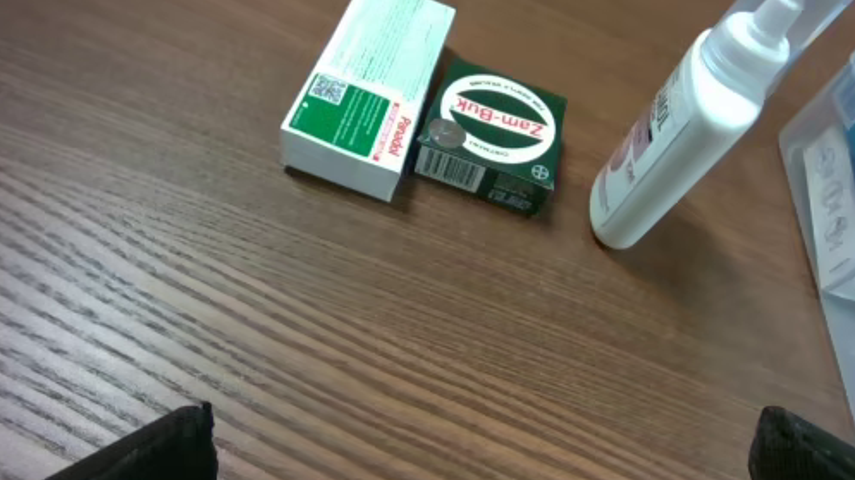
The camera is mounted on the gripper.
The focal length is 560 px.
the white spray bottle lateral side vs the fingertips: right
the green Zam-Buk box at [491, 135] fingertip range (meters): 0.181
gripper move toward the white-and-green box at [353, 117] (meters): left: 0.055, up: 0.014, forward: 0.163
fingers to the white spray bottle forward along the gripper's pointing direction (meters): 0.130
